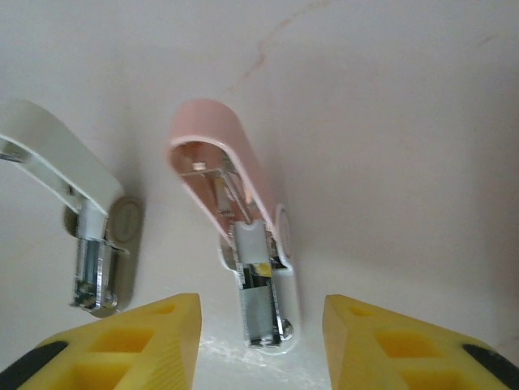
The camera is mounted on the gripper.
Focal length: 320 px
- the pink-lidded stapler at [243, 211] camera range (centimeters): 12.2
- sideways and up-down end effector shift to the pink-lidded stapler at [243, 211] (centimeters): left: 0.7, up: 1.2
